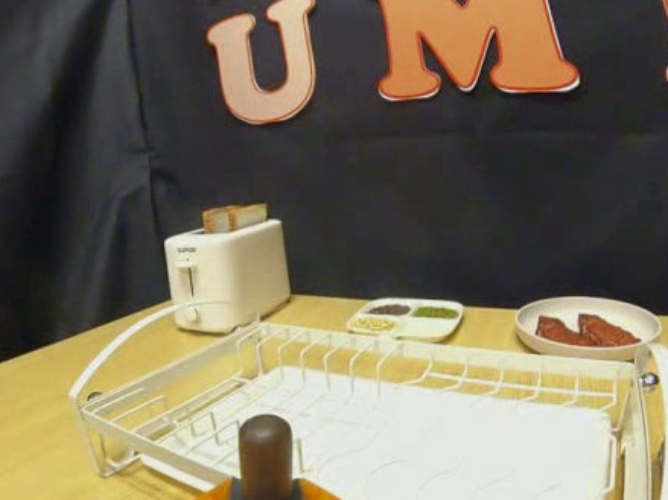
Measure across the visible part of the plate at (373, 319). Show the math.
Actual size ≈ 14.8 cm
Edge pixels: (352, 314), (459, 322)
Apparent size = √((459 − 352)² + (322 − 314)²) = 107 px
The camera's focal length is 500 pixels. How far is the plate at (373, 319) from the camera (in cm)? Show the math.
Depth = focal length × actual size ÷ apparent size = 500 × 14.8 ÷ 107 = 69.2 cm
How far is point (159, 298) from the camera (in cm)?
114.6
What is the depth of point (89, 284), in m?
1.068
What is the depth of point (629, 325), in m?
0.506
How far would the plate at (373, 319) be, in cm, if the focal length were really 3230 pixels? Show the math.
Depth = focal length × actual size ÷ apparent size = 3230 × 14.8 ÷ 107 = 446.8 cm
